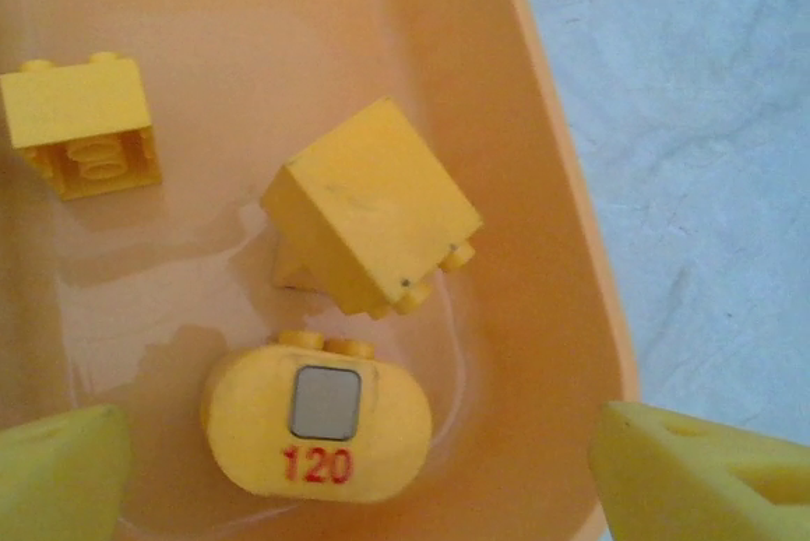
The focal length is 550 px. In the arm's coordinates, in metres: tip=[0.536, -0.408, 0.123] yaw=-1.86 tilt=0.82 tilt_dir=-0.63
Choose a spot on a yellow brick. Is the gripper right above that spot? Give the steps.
Yellow brick: at (373, 215)
Going straight down, the gripper lands at: (287, 421)
Error right in the image ≈ 0.008 m
Error up in the image ≈ 0.043 m
Image right, in the arm's axes = (cos(yaw), sin(yaw)) = (cos(-1.86), sin(-1.86)) = (-0.285, -0.958)
Image up, in the arm's axes = (-sin(yaw), cos(yaw)) = (0.958, -0.285)
Move = error right * image right + error up * image up = 0.008 * (-0.285, -0.958) + 0.043 * (0.958, -0.285) = (0.039, -0.020) m
Goal = tip + move = (0.536, -0.408) + (0.039, -0.020) = (0.575, -0.428) m
Distance to move = sqrt(0.039^2 + (-0.020)^2) = 0.044 m
Lined up (within 0.02 m)? 0.044 >= 0.02, so no
